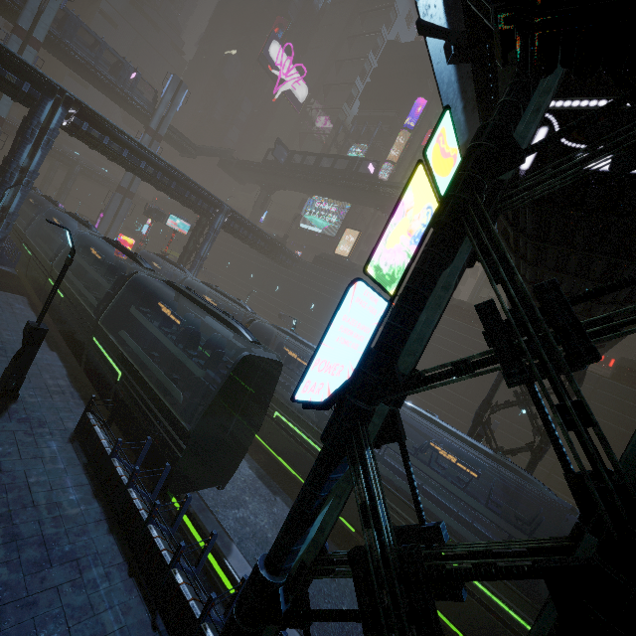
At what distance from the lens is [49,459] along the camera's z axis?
8.55m

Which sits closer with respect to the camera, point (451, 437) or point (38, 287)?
point (38, 287)

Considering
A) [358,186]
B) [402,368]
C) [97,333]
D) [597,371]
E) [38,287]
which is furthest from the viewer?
[358,186]

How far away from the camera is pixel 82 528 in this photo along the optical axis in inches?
285

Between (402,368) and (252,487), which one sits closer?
(402,368)

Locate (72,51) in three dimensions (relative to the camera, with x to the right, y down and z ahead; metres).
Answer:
(-28.45, -30.86, 36.78)

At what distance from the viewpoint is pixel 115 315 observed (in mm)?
13703

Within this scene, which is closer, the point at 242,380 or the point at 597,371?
the point at 242,380

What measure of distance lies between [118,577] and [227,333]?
7.75 m

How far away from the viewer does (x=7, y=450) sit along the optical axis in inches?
323

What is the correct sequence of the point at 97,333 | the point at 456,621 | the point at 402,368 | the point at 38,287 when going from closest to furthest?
the point at 402,368
the point at 456,621
the point at 97,333
the point at 38,287

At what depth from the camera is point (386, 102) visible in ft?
184

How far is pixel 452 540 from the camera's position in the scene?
10.6m

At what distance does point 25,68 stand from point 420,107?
54.2m

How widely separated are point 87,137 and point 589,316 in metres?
29.7

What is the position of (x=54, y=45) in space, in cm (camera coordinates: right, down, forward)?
(-2969, -3069, 3578)

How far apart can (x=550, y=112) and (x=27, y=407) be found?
49.3ft

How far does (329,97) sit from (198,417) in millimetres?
80745

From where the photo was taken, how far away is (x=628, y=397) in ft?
72.2

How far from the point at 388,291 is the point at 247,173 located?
60.0 m

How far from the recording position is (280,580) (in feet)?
12.6

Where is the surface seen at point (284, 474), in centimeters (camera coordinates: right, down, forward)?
(-165, 774, 1573)

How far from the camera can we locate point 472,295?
40156mm
